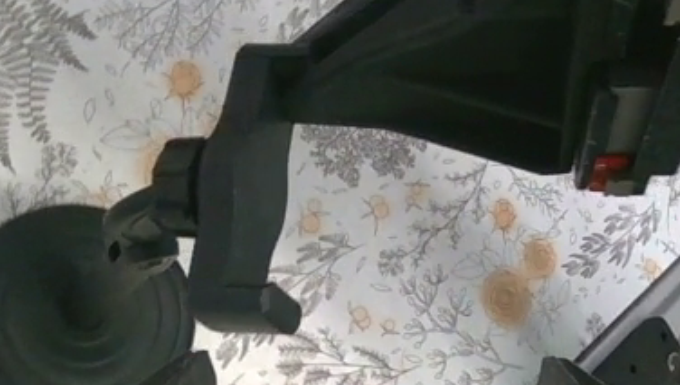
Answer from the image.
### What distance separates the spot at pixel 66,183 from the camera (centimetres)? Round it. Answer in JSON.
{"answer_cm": 41}

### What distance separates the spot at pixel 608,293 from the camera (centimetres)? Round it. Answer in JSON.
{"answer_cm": 54}

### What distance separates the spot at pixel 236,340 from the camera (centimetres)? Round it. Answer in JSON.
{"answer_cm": 42}

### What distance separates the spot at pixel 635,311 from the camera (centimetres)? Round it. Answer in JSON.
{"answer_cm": 54}

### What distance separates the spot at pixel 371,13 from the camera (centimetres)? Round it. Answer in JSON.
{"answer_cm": 20}

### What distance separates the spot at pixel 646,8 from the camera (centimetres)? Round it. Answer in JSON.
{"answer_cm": 15}

